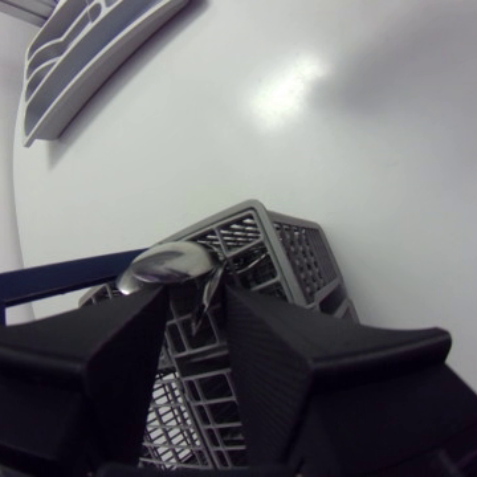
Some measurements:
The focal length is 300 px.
- What is the real-world size of the spoon at pixel x=168, y=269 at its longest? [cm] Format: JSON
- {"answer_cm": 3.6}
- Estimate depth: the cutlery basket at pixel x=277, y=249. [cm] Format: JSON
- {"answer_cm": 11.4}
